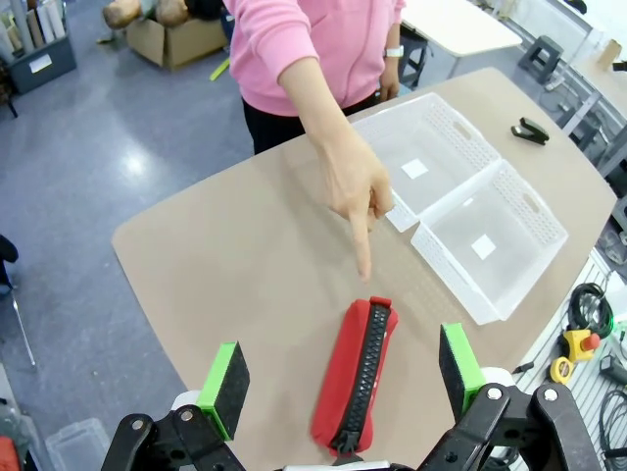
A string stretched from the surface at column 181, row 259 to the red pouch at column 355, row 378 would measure 0.319 meters.
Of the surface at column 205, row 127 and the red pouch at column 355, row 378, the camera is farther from the surface at column 205, row 127.
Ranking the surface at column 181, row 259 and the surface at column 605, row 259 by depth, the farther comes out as the surface at column 605, row 259.
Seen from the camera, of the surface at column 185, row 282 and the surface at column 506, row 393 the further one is the surface at column 185, row 282.
